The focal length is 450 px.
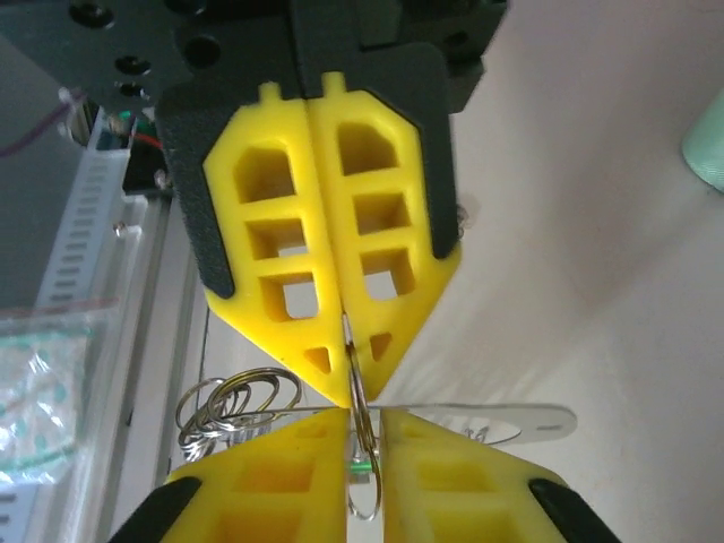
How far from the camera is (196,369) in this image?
29.2 cm

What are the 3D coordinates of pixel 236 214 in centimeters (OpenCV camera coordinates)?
(-2.3, -1.1, 8.2)

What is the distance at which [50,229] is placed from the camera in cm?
35.1

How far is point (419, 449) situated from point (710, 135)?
0.357 m

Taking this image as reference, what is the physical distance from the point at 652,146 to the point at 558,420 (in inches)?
9.23

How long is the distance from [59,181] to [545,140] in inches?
15.99

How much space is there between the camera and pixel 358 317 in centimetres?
8.9

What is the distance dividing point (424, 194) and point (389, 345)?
31 millimetres

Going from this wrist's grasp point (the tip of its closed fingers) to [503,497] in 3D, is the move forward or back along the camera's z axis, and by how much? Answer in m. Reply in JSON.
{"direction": "back", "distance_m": 0.034}

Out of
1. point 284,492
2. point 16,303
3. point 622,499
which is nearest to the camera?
point 284,492

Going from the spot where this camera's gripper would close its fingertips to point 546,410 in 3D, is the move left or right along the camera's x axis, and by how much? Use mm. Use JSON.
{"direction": "right", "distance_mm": 110}

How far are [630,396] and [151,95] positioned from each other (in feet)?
0.948

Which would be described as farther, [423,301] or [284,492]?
[423,301]

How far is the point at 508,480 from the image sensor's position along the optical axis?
64mm

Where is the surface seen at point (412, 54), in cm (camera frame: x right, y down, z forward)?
(0.9, -3.9, 7.9)

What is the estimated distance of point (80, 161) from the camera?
382mm

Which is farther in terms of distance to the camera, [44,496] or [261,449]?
[44,496]

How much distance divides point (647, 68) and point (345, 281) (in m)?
0.432

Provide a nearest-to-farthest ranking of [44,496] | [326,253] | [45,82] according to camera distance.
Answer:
[326,253] → [44,496] → [45,82]

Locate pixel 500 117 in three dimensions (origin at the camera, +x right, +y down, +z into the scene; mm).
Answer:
(118, -130, 372)

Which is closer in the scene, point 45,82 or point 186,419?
point 186,419

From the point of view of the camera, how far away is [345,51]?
0.256 feet

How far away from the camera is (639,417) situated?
25.8 cm

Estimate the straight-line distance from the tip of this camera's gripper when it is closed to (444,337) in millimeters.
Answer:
202

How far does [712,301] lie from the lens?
0.286 metres

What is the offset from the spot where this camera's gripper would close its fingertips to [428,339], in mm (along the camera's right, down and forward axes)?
(43, 11, 195)

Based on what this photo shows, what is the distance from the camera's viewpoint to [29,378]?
284mm
